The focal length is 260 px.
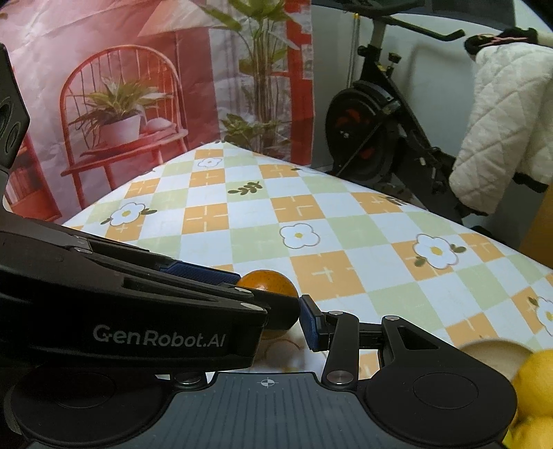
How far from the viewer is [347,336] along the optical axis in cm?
8.1

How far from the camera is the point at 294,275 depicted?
8.95 inches

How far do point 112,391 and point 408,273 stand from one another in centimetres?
24.5

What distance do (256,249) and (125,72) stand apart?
2.399ft

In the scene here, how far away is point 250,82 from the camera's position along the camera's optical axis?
0.761 meters

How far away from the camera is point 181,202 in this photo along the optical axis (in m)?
0.332

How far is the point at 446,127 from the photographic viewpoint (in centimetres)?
86.1

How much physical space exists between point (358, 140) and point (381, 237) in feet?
3.106

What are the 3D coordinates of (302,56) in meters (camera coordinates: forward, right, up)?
(0.761, 0.136, 0.678)

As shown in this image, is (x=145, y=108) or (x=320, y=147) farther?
(x=320, y=147)

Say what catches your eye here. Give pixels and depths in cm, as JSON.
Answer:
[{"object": "printed backdrop", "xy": [121, 86], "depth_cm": 59.0}]

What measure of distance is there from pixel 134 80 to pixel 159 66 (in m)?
0.087

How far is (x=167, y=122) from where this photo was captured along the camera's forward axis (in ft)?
2.407

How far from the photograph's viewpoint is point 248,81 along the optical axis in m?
0.756

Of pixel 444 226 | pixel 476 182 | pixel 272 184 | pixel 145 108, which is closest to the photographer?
pixel 444 226

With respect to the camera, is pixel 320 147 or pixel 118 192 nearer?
pixel 118 192

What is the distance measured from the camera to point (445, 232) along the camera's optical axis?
10.31 inches

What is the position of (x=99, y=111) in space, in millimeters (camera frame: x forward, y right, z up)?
(600, -516, 402)
